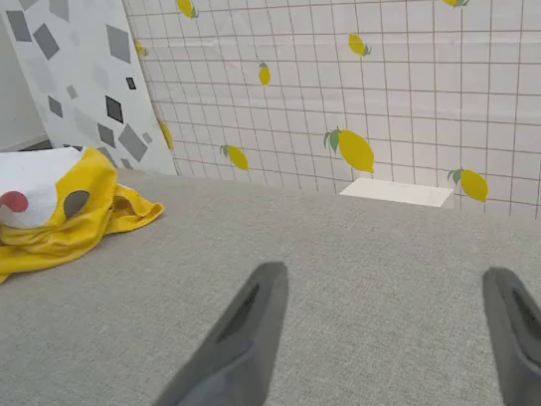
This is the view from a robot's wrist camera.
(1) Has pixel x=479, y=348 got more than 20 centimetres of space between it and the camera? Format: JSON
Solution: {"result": true}
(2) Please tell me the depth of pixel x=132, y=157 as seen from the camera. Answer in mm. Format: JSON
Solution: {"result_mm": 1444}
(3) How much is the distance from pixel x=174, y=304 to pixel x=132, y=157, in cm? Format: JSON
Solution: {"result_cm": 116.6}
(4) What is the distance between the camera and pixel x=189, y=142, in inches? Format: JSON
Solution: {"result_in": 51.0}
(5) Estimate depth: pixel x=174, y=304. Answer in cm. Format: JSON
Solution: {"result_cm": 33.5}
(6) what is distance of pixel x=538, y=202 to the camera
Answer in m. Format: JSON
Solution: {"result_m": 0.807}
